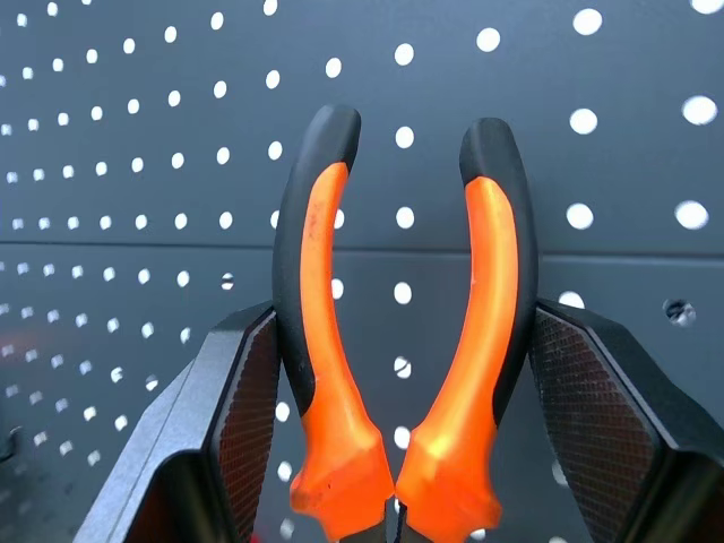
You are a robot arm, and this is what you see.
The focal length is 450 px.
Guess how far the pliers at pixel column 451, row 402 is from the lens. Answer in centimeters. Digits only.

8.0

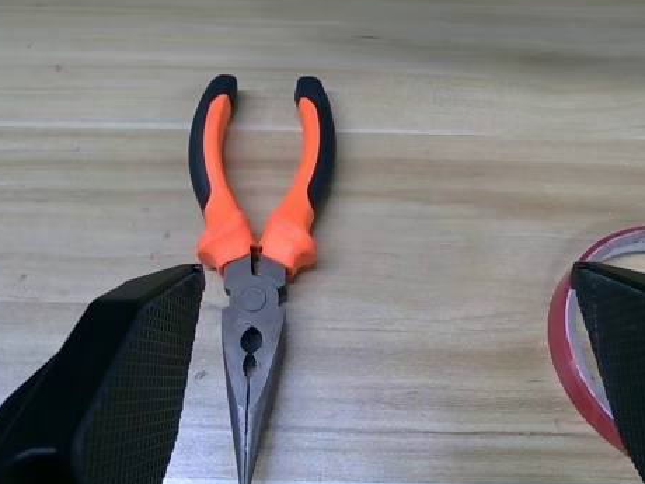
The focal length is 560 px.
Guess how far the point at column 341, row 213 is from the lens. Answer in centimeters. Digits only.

22.6

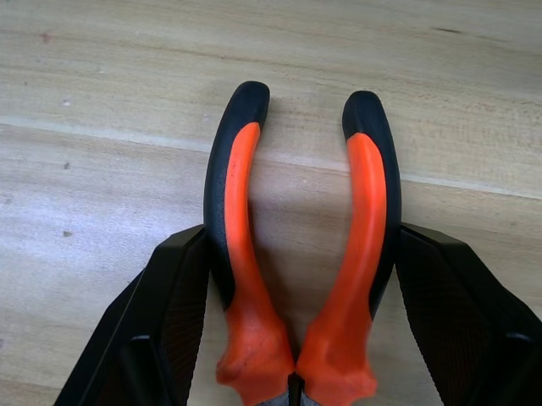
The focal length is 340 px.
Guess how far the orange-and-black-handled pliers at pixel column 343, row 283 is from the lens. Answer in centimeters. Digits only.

9.0

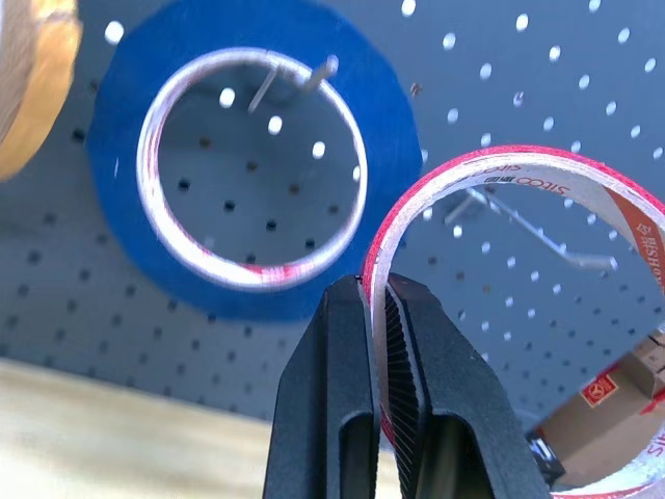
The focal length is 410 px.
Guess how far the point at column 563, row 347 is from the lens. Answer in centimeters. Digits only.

30.4

